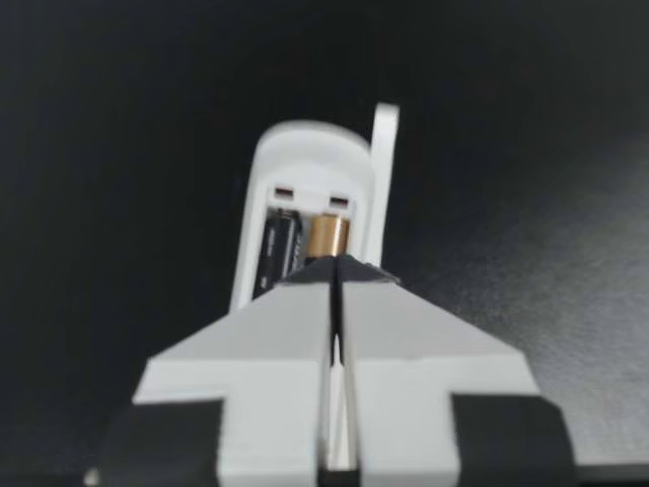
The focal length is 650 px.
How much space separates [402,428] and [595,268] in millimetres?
227

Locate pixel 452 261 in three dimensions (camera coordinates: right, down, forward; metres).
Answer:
(0.043, 0.009, 0.259)

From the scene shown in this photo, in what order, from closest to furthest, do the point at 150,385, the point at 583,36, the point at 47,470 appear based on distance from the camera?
1. the point at 150,385
2. the point at 47,470
3. the point at 583,36

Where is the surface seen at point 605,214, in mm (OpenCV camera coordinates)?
(108, -10, 268)

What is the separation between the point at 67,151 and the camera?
0.255 metres

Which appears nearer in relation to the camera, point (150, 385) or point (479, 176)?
point (150, 385)

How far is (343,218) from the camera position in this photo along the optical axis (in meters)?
0.231

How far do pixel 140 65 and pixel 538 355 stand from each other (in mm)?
198

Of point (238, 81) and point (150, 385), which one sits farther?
point (238, 81)

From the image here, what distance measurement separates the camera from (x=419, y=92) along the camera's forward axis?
0.271 m

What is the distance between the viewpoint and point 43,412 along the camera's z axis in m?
0.235

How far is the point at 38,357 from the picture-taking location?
0.239m

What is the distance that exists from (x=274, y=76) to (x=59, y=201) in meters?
0.099

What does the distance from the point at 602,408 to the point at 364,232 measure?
117mm

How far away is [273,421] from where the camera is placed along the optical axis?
0.060 metres

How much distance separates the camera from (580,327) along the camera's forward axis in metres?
0.259

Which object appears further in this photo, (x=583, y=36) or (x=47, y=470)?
(x=583, y=36)

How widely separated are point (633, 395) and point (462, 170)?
11.2 cm

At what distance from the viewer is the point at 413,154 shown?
26.6 cm

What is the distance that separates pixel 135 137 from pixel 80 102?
2.6 cm

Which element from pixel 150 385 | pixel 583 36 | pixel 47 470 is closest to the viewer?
pixel 150 385

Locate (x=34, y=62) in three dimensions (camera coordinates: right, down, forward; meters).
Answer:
(-0.125, -0.072, 0.261)

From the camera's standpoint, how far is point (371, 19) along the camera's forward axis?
27.6 centimetres
